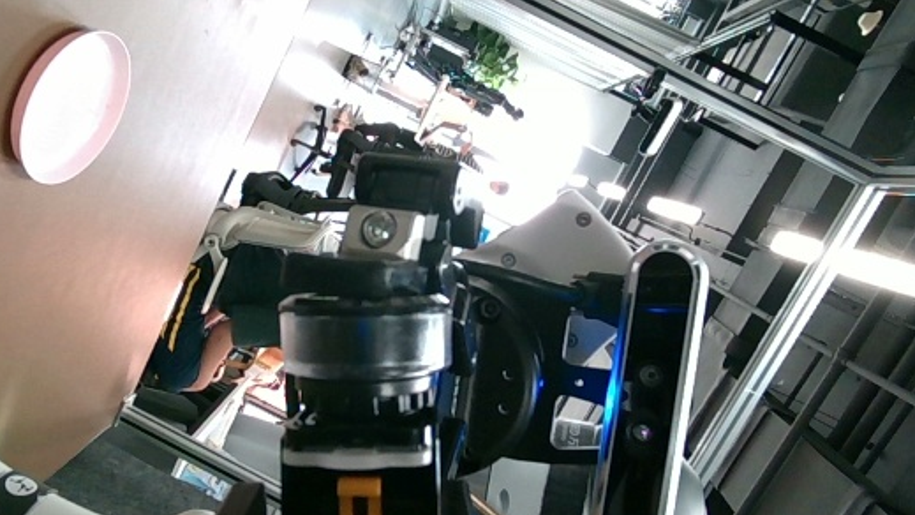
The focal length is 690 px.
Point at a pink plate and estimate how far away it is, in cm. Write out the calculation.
Pixel: (71, 101)
Endpoints: (34, 176), (106, 31)
Size in the image = sqrt((106 - 34)^2 + (176 - 31)^2) = 162 px
True size: about 18.5 cm
Depth = focal length * true size / size in the image = 690 * 18.5 / 162 = 78.8 cm
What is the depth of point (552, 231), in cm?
30.0
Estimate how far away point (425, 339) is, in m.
0.13
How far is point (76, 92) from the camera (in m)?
0.79
